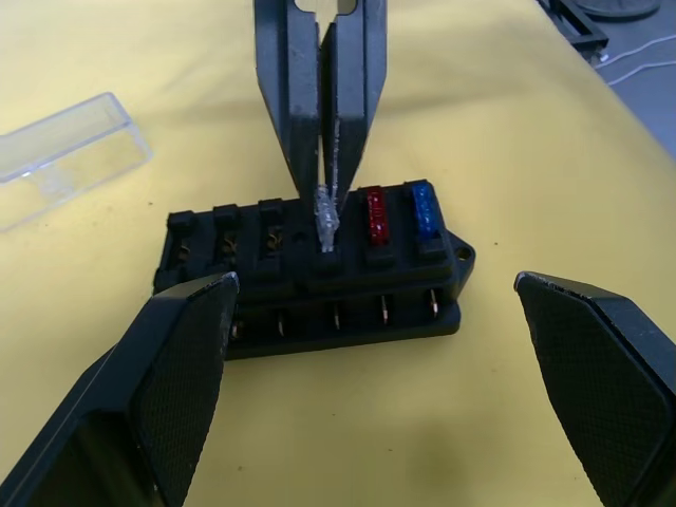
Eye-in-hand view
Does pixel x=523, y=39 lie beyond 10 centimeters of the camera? yes
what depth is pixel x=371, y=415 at roughly 12.2 centimeters
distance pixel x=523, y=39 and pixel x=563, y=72 roughly 3.6 centimeters
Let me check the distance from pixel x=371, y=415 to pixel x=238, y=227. roughly 7.3 centimeters
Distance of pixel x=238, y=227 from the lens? roughly 13.8 centimeters
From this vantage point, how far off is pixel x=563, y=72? roughly 21.2 centimeters
